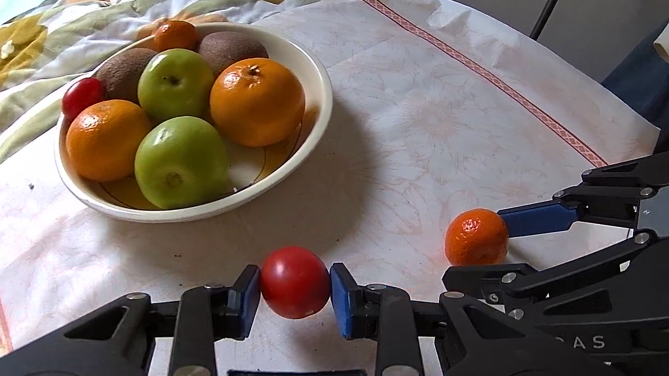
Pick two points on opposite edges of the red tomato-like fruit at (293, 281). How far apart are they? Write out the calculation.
True size ≈ 3.2 cm
Endpoints: (281, 248), (307, 316)
Apparent size = sqrt((307 - 281)^2 + (316 - 248)^2) = 73 px
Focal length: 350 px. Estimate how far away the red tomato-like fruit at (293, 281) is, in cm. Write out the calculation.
Distance = focal length * true size / apparent size = 350 * 3.2 / 73 = 15.3 cm
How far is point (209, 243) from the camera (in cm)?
20.4
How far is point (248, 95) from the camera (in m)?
0.20
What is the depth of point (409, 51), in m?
0.33
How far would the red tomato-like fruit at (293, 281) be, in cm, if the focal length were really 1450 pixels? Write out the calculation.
Distance = focal length * true size / apparent size = 1450 * 3.2 / 73 = 63.6 cm
